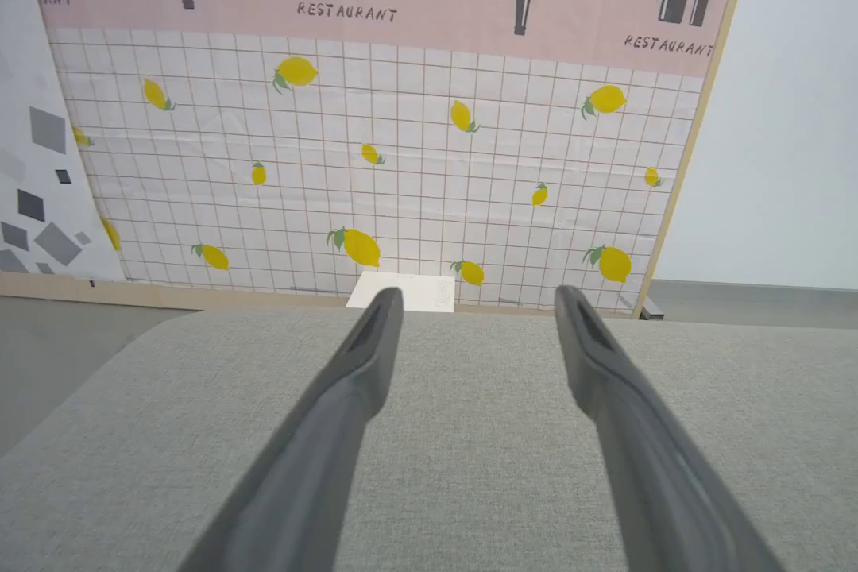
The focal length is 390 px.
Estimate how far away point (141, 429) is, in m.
0.265
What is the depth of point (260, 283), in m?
0.949
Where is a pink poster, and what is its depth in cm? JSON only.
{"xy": [327, 140], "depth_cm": 79.2}
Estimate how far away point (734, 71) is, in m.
0.907
